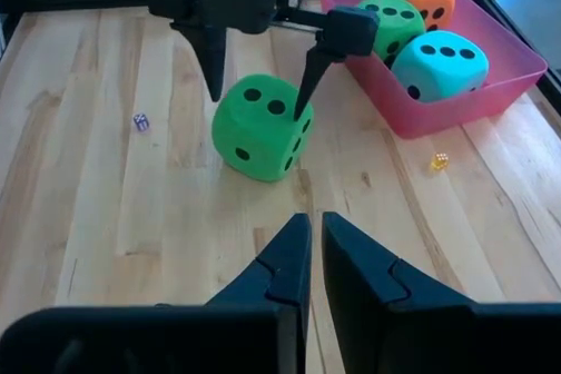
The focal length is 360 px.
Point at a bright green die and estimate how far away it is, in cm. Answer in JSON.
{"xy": [258, 135], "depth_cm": 33.3}
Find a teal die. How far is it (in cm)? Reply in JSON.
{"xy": [441, 66], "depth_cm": 38.3}
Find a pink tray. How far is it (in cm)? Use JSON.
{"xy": [416, 118], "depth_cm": 39.9}
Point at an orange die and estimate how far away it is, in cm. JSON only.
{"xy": [436, 0], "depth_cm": 46.5}
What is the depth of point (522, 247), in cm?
35.6
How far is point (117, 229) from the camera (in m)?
0.353
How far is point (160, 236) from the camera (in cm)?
35.1
